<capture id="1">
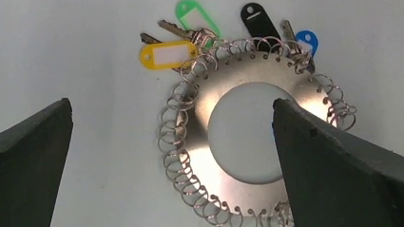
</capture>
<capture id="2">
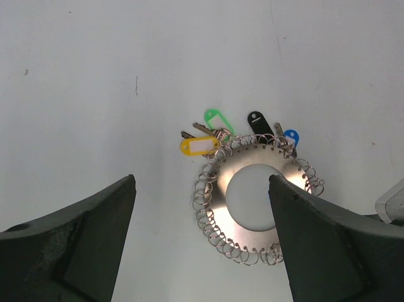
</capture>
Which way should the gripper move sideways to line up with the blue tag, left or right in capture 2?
right

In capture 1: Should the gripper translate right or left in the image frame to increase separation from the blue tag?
left

